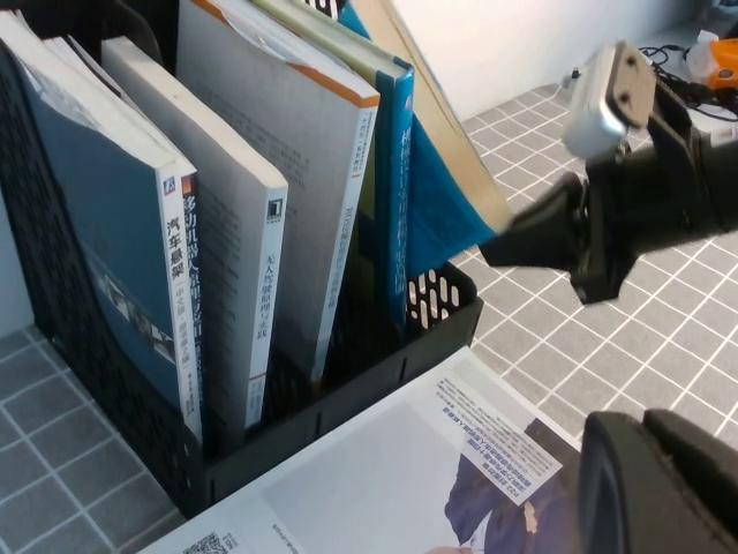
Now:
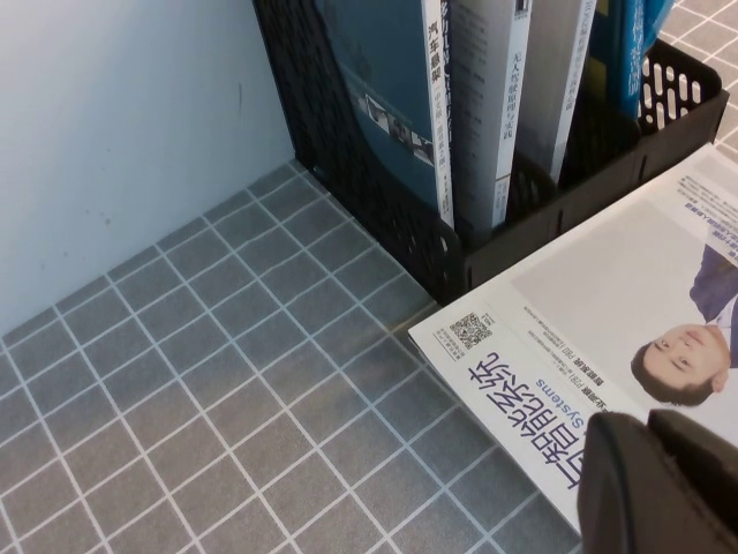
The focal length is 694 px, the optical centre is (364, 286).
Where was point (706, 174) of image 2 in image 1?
[462, 378]
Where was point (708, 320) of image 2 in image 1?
[462, 541]
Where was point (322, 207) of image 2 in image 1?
[57, 385]
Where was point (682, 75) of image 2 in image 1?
[442, 278]
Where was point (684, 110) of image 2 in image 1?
[444, 311]
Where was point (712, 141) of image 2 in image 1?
[468, 343]
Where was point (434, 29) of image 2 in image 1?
[174, 225]
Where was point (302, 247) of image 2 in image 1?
[23, 435]
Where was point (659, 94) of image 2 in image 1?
[422, 292]
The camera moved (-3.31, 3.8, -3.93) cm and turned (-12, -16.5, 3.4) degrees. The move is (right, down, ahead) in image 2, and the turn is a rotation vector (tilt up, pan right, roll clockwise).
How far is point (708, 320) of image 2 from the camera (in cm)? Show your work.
Same point in image 1: (462, 541)
Lens distortion: small
With the camera's turn undone = (462, 541) rotated by (12, 16.5, -3.4) degrees = (681, 387)
Parallax in y = 387 - 320 = 67 px
Pixels from centre = 387 - 286 = 101 px
Depth = (focal length * move down - pixels from centre * move ahead) / parallax = (694 * 3.8 - 101 * (-3.93)) / 67 = (2637.2 - (-396.93)) / 67 = 3034.13 / 67 = 45.3 cm
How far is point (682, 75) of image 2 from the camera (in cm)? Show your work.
Same point in image 1: (442, 278)
Lens distortion: small
With the camera's turn undone = (442, 278) rotated by (12, 16.5, -3.4) degrees = (658, 111)
Parallax in y = 111 - 75 = 36 px
Pixels from centre = 111 - 286 = -175 px
Depth = (focal length * move down - pixels from centre * move ahead) / parallax = (694 * 3.8 - (-175) * (-3.93)) / 36 = (2637.2 - 687.75) / 36 = 1949.45 / 36 = 54.2 cm
